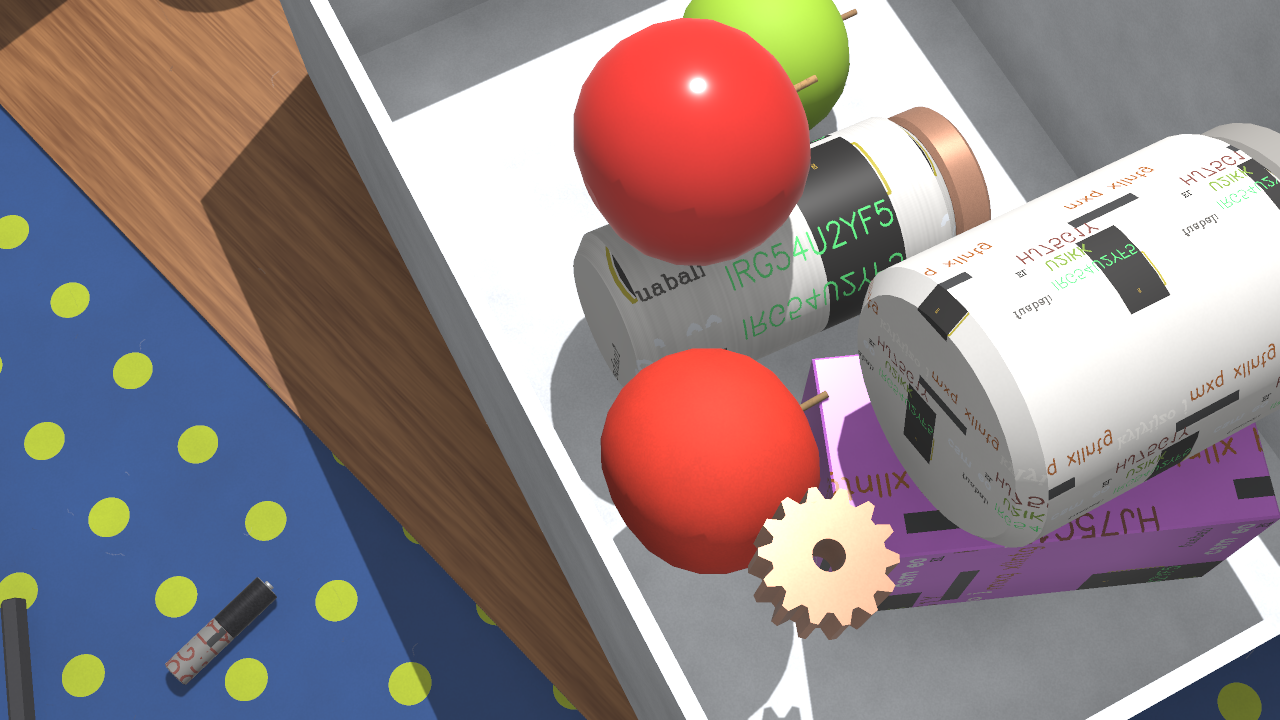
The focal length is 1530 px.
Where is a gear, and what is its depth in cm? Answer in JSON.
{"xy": [830, 541], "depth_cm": 44.9}
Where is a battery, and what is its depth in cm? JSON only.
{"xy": [221, 630], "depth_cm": 54.6}
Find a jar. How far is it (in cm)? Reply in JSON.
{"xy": [805, 265], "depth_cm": 53.1}
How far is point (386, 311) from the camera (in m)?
0.600
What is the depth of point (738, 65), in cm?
46.6
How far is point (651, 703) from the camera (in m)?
0.451
